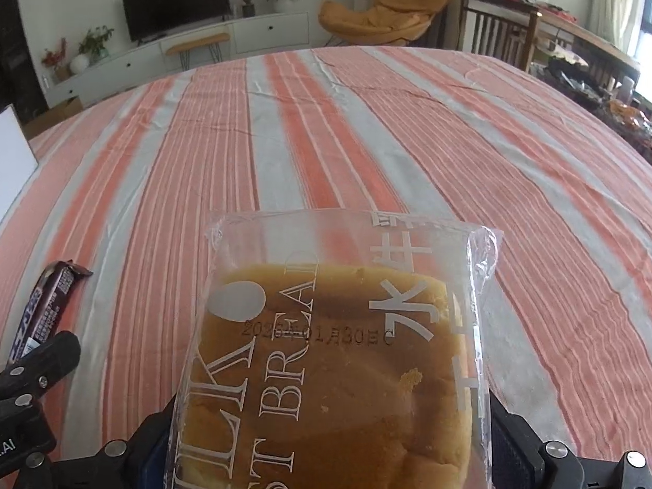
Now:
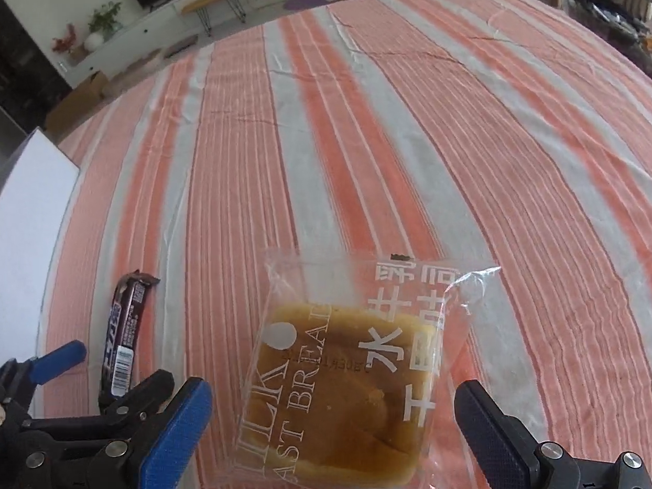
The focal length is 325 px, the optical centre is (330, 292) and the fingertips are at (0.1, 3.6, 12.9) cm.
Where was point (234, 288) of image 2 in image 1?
[179, 288]
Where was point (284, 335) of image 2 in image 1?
[246, 300]
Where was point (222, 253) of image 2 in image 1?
[171, 248]
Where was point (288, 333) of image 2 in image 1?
[252, 296]
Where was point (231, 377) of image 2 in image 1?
[161, 400]
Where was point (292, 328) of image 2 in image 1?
[258, 288]
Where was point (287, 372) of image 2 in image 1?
[254, 356]
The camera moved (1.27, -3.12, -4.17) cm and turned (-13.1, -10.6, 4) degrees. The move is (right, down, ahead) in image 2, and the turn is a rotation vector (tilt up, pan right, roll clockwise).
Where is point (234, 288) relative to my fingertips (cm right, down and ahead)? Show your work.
In image 1: (179, 288)
Lens distortion: small
Corrected for the turn = (179, 288) rotated by (13.1, 10.6, -4) degrees = (242, 223)
Parallax in y = 223 - 288 = -65 px
Pixels from centre = 223 - 292 = -69 px
Depth = (focal length * move down - pixels from centre * move ahead) / parallax = (325 * (-3.12) - (-69) * (-4.17)) / (-65) = (-1014 - 287.73) / (-65) = -1301.73 / (-65) = 20.0 cm
Right of the camera ≈ -6.1 cm
Down from the camera ≈ -0.3 cm
From the fingertips = (right, down, depth) - fingertips = (-6.1, -0.3, 20.0) - (0.1, 3.6, 12.9) = (-6.2, -3.9, 7.1) cm
Between the fingers? no
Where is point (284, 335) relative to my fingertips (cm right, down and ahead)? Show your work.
In image 1: (246, 300)
Lens distortion: small
Corrected for the turn = (246, 300) rotated by (13.1, 10.6, -4) degrees = (305, 229)
Parallax in y = 229 - 335 = -106 px
Pixels from centre = 229 - 292 = -63 px
Depth = (focal length * move down - pixels from centre * move ahead) / parallax = (325 * (-3.12) - (-63) * (-4.17)) / (-106) = (-1014 - 262.71) / (-106) = -1276.71 / (-106) = 12.0 cm
Right of the camera = (x - centre x) * depth / focal length = (284 - 330) * 12.0 / 325 = -1.7 cm
Down from the camera = (y - centre y) * depth / focal length = (335 - 292) * 12.0 / 325 = 1.6 cm
From the fingertips = (right, down, depth) - fingertips = (-1.7, 1.6, 12.0) - (0.1, 3.6, 12.9) = (-1.8, -2.0, -0.9) cm
Between the fingers? no
